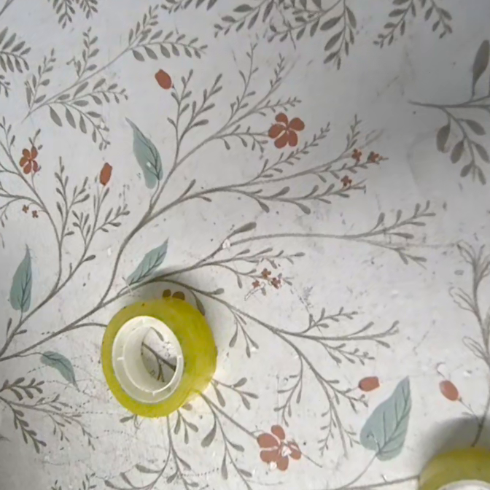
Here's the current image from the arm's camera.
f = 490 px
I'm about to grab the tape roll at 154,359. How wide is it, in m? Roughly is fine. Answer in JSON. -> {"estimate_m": 0.05}
